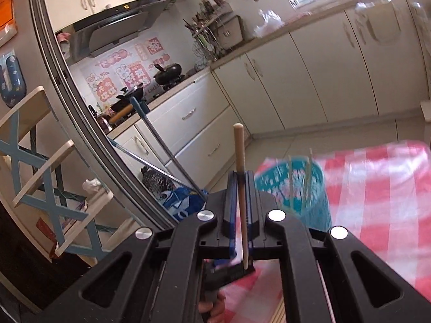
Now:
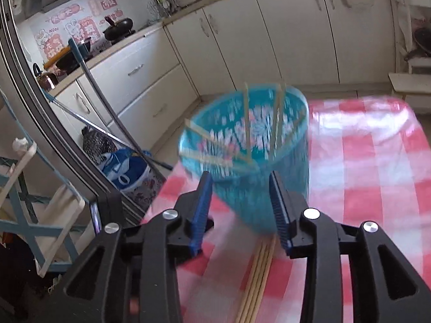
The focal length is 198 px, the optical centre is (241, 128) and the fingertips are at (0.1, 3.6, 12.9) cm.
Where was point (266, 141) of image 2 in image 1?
[302, 194]
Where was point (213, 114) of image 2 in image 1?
[263, 178]
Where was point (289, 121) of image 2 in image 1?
[317, 181]
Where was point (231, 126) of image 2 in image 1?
[277, 185]
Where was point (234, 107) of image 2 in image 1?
[278, 172]
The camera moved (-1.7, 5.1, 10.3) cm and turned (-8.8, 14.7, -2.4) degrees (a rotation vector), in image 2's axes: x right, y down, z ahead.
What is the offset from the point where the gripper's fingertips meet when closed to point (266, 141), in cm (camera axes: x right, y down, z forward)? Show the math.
Match in image 1: (302, 194)
Lens distortion: too large to triangulate
Depth ≈ 27.1 cm
Right of the camera = (x − centre x) × depth / focal length = (266 − 241) × 27.1 / 198 = 3.4 cm
Down from the camera = (y − centre y) × depth / focal length = (141 − 128) × 27.1 / 198 = 1.8 cm
From the fingertips = (right, down, depth) − fingertips = (3.4, 1.8, 27.1) − (0.1, 3.6, 12.9) = (3.3, -1.8, 14.2) cm
Would closing now pinch that exact spot? no
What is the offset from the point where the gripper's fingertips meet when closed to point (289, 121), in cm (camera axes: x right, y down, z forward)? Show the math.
Match in image 1: (317, 181)
Lens distortion: too large to triangulate
Depth ≈ 23.0 cm
Right of the camera ≈ 5.8 cm
Down from the camera ≈ -0.9 cm
From the fingertips = (right, down, depth) − fingertips = (5.8, -0.9, 23.0) − (0.1, 3.6, 12.9) = (5.7, -4.5, 10.1) cm
Would closing now pinch that exact spot? no
